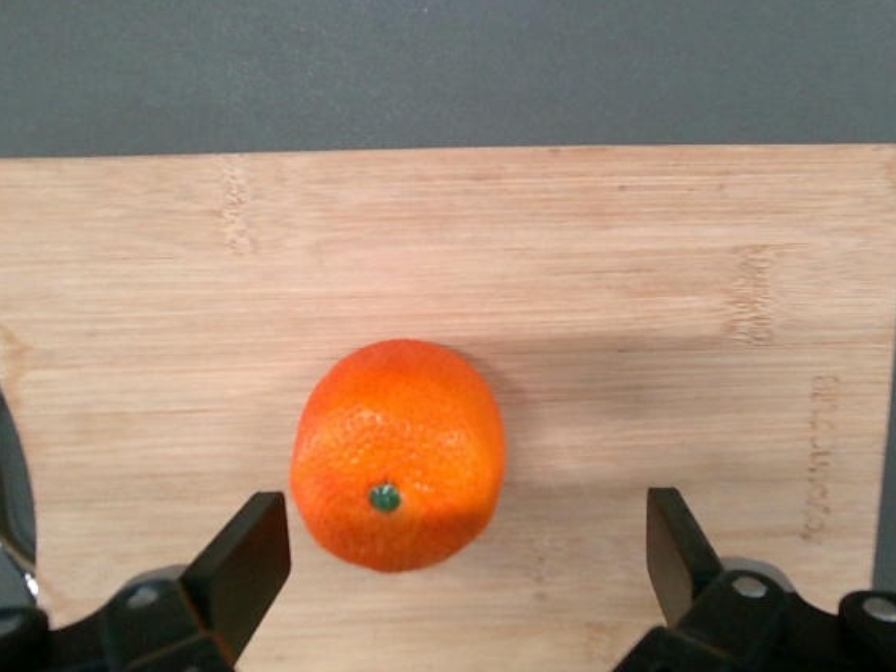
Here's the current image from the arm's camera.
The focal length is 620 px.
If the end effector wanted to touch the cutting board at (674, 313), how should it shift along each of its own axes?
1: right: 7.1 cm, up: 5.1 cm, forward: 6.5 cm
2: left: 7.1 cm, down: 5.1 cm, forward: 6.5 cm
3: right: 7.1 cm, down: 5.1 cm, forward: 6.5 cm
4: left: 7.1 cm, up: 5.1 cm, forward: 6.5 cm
1
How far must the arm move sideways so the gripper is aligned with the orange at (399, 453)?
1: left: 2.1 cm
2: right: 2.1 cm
1
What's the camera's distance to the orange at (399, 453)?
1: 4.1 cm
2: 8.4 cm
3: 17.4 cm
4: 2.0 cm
3
